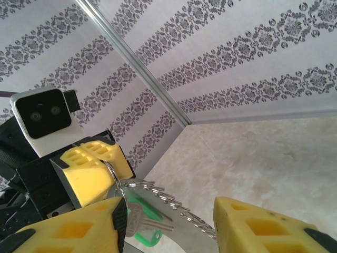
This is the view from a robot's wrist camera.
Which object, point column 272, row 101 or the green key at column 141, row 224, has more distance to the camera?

Point column 272, row 101

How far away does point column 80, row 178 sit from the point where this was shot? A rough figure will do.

6 in

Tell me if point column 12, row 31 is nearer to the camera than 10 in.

No

